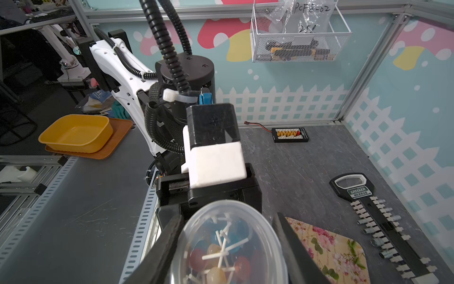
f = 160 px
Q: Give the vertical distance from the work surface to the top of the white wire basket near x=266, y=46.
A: It reaches 411 mm.
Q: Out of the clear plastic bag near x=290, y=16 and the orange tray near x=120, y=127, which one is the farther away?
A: The farther one is the orange tray.
